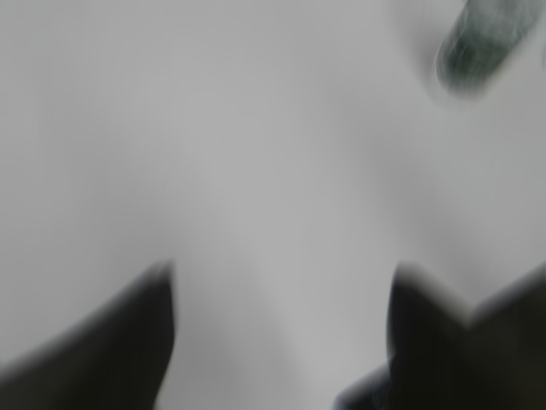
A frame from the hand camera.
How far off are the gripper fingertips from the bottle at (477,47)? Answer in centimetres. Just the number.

34.2

